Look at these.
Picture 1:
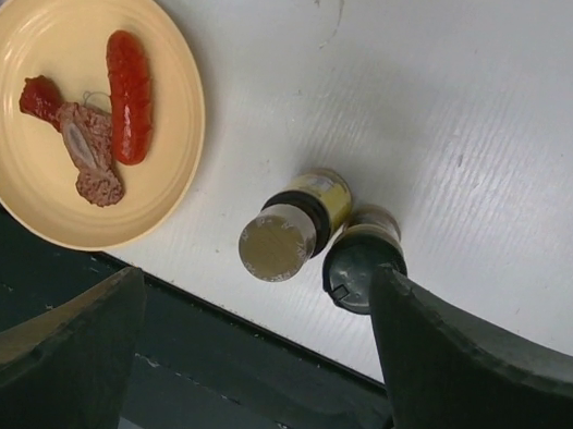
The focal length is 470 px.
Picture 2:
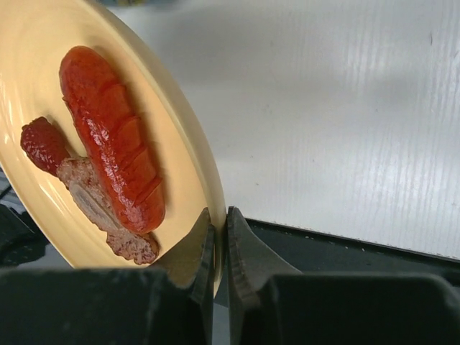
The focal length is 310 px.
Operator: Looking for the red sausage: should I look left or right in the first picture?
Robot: left
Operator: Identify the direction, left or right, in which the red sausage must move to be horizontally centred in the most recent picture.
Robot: right
